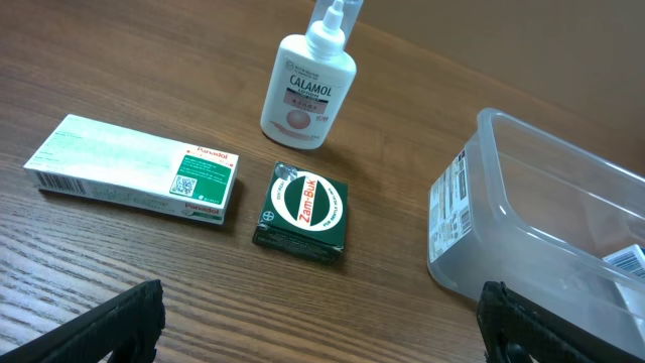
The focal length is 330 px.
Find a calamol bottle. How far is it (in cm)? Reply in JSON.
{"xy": [314, 69], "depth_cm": 24.3}
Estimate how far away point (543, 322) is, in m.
0.07
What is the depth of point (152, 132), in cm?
26.8
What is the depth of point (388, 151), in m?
0.35
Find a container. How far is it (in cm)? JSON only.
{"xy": [547, 213], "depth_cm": 32.5}
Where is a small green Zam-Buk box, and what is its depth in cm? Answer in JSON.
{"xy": [303, 217], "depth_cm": 23.2}
